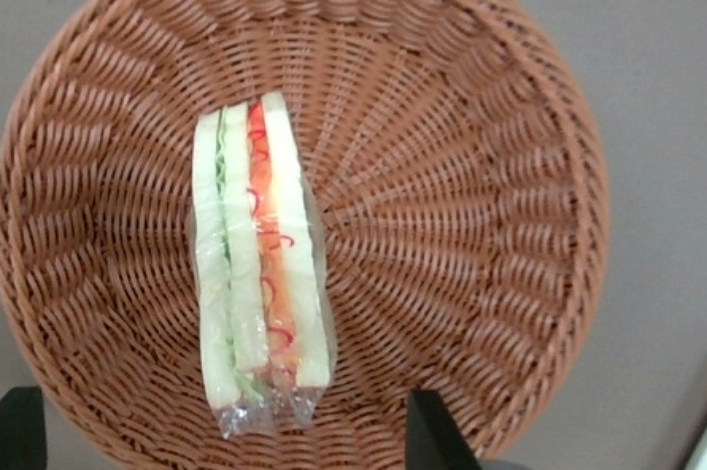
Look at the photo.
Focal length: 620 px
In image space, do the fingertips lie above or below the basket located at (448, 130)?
Below
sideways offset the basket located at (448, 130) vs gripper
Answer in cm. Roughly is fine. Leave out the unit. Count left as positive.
-10
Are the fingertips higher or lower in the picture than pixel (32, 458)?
Higher
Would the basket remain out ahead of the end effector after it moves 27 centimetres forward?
No
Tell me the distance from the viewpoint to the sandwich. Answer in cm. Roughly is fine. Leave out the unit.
25
